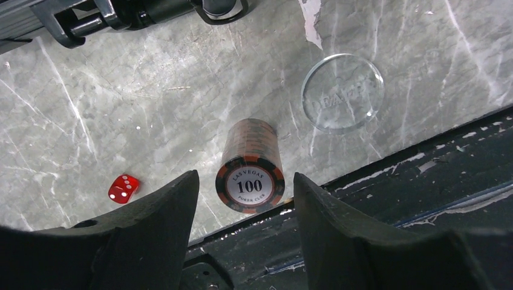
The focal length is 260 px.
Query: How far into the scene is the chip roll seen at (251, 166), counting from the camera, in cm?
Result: 14.4 centimetres
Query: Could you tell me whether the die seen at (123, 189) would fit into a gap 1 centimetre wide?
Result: no
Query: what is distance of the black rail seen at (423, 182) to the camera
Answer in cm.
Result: 22.0 centimetres
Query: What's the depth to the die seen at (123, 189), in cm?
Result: 21.3 centimetres
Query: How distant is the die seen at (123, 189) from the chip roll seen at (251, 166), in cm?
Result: 12.9 centimetres
